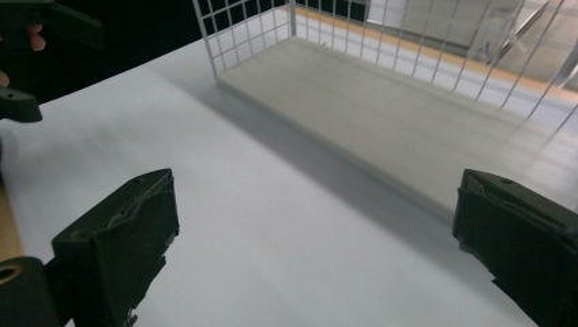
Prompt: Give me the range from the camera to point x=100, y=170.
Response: Somewhere near 12.4in.

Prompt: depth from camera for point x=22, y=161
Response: It's 13.2in away.

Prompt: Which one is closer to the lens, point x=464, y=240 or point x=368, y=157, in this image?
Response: Point x=464, y=240 sits closer.

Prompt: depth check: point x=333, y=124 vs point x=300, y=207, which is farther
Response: I'd go with point x=333, y=124.

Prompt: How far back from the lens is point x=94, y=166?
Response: Looks like 12.6in.

